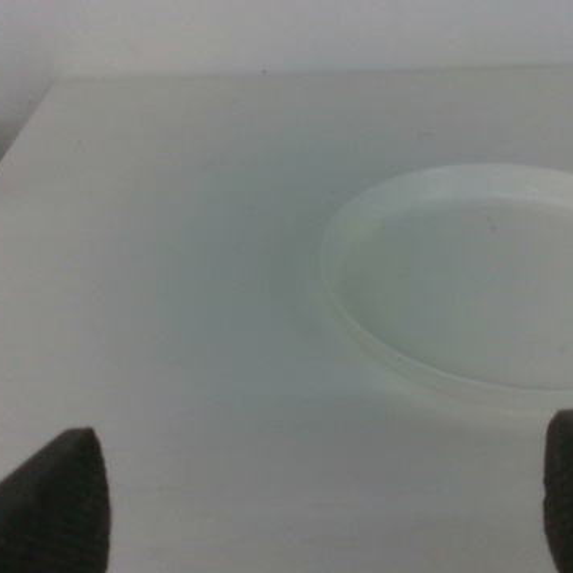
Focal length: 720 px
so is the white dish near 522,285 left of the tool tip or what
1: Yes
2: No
2
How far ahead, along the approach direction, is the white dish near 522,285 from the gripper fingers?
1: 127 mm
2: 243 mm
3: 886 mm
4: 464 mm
2
